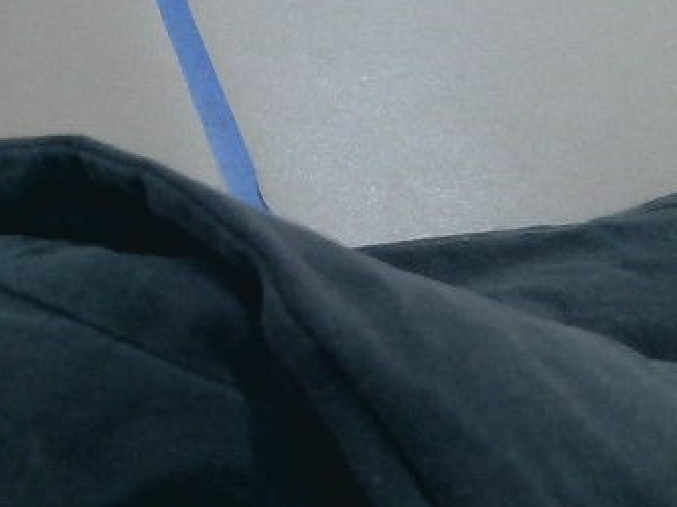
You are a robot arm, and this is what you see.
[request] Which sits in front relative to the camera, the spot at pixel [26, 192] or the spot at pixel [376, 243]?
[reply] spot at pixel [26, 192]
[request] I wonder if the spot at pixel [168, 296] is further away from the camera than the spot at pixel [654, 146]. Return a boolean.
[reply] False
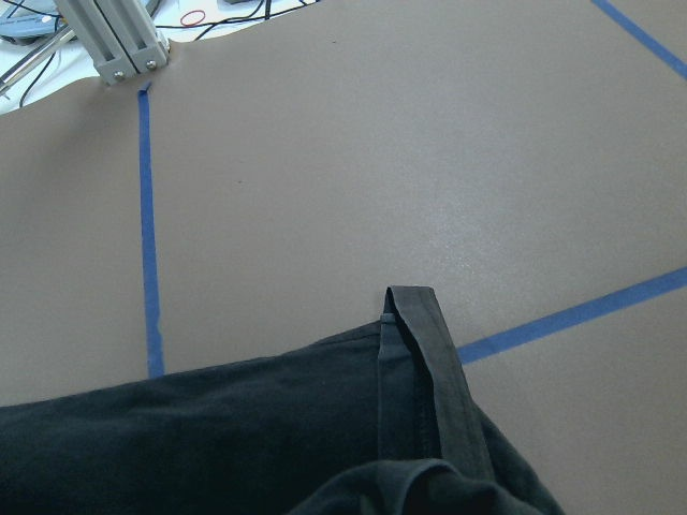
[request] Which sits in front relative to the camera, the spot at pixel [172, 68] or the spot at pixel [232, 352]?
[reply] spot at pixel [232, 352]
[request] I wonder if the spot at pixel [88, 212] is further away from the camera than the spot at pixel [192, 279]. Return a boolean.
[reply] True
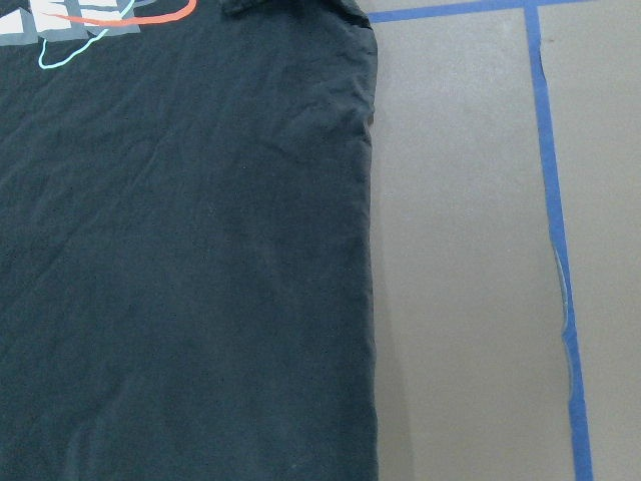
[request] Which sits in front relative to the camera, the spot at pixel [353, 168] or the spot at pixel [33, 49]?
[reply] spot at pixel [353, 168]
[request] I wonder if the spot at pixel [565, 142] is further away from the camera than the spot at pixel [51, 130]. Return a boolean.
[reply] False
